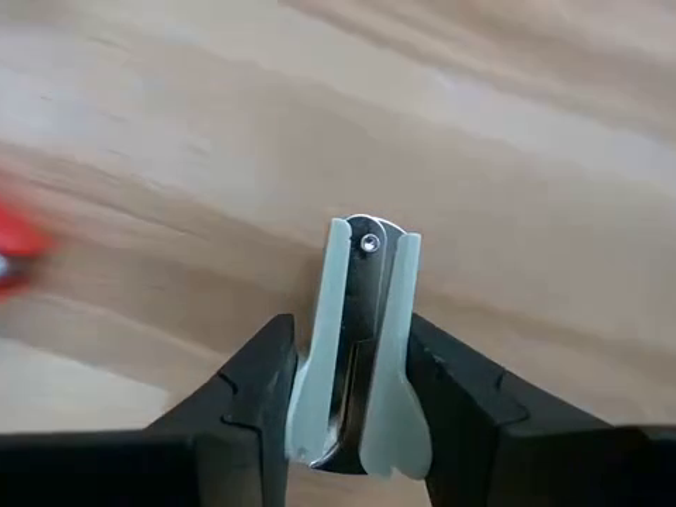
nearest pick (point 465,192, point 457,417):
point 457,417
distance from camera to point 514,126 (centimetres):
12.4
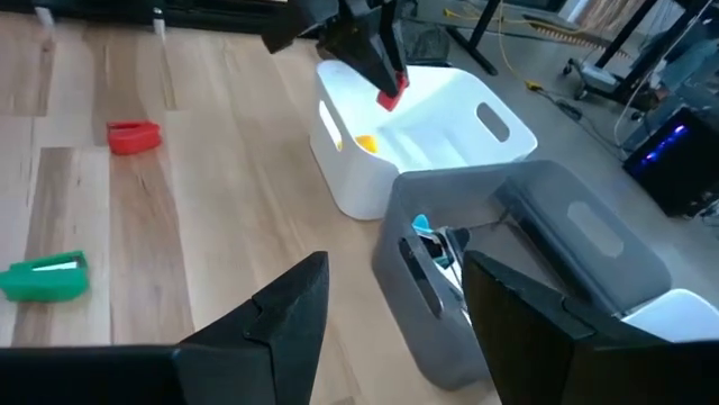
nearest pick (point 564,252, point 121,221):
point 121,221
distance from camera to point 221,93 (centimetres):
39.0
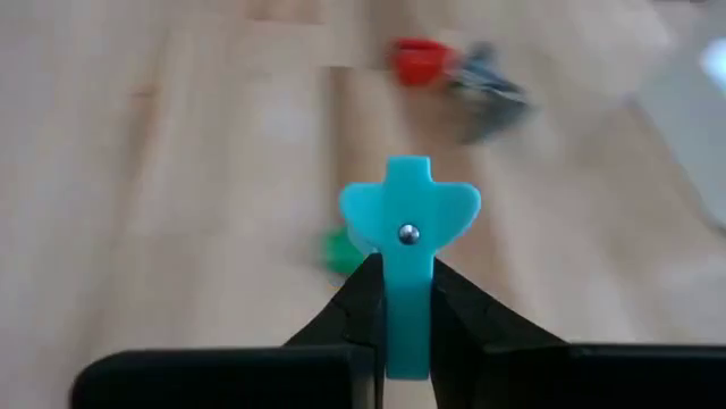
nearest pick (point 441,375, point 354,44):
point 441,375
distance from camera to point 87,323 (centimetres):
13.8
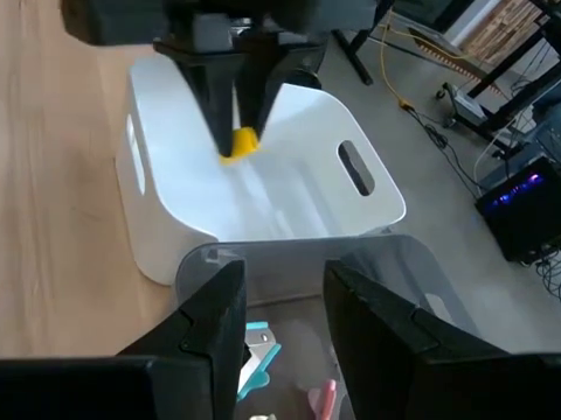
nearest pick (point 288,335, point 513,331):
point 288,335
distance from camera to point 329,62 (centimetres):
277.7
